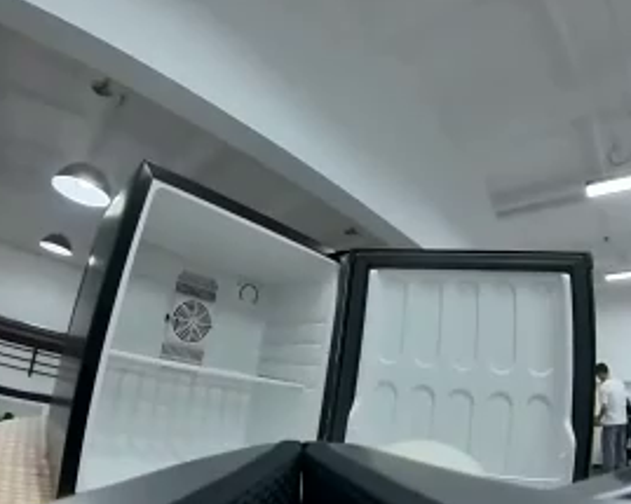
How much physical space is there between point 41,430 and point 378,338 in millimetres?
703

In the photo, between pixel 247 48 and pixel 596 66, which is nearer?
pixel 247 48

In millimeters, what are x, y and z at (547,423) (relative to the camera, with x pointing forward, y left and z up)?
(452, -353, -251)

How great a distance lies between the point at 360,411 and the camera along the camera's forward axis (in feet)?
1.75

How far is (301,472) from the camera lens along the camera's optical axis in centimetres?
9.9

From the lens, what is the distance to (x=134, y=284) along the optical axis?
605 mm

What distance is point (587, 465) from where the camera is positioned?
15.53 inches

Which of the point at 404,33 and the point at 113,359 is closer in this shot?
the point at 113,359

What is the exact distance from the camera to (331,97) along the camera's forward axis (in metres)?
2.33

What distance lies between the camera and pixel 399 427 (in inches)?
20.68

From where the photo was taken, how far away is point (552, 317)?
0.51 m

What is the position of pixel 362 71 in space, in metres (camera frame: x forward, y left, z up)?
(2.512, -0.360, 1.350)

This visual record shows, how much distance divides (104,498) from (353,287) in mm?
582

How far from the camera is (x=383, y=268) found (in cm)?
63.4

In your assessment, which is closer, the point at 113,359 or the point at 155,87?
the point at 113,359

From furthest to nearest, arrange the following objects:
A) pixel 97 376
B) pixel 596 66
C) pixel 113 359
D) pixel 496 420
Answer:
pixel 596 66, pixel 113 359, pixel 496 420, pixel 97 376

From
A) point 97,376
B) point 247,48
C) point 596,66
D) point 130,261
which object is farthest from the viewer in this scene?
point 596,66

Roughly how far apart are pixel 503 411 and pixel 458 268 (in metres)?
0.24

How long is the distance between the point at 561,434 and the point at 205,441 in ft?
2.07

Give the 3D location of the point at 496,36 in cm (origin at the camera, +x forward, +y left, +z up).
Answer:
(222.7, -130.5, 155.3)

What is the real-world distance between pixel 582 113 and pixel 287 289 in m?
3.33

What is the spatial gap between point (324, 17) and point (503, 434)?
2.50 meters

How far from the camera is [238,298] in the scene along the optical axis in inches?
29.53
